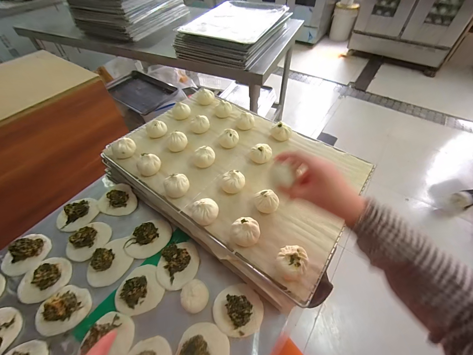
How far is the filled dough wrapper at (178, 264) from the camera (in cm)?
47.1
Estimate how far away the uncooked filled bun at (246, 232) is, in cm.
41.8
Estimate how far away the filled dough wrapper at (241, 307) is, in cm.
41.3
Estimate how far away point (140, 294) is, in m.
0.425
